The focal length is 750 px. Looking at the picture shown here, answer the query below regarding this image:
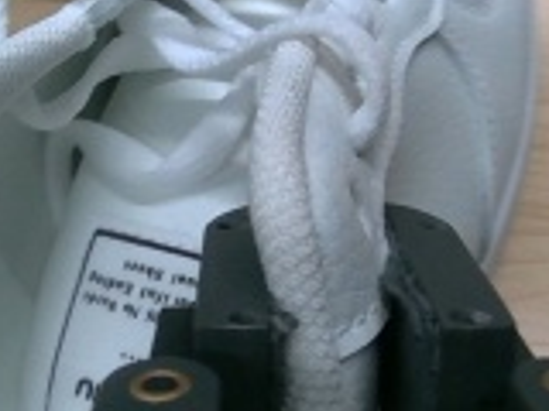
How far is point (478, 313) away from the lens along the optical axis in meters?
0.078

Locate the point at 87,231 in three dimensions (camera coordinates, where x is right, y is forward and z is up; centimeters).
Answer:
(-3.4, 13.6, -0.5)

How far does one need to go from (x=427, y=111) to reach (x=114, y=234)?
0.060 m

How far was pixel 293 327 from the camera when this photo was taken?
8.4cm

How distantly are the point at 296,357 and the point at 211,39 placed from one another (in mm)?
69

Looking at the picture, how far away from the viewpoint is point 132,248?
131 mm

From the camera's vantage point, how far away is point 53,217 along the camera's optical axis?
0.144 m

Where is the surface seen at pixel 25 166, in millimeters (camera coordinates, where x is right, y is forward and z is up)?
(-44, 132, 7)

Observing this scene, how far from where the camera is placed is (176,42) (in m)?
0.133

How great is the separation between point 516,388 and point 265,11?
8.6cm

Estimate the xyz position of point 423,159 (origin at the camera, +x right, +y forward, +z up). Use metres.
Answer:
(0.026, 0.133, 0.008)

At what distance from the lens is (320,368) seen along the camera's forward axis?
0.084 meters

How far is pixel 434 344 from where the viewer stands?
0.076 metres

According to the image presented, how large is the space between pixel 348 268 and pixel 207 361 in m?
0.022

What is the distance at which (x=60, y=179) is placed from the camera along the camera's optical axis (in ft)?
0.467

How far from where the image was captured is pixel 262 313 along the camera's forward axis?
0.080m
